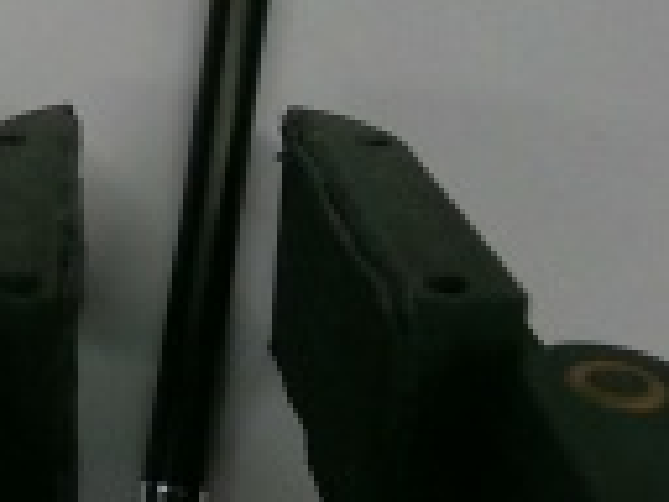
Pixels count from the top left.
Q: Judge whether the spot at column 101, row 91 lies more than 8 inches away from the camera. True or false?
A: False
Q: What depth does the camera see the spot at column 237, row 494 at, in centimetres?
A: 11.2 centimetres
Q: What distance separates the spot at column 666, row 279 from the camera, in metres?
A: 0.123 metres
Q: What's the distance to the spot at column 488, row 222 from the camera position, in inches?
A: 4.7 inches
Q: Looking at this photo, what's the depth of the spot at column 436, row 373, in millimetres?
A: 73 millimetres
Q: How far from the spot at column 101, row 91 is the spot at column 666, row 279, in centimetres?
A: 5.9 centimetres
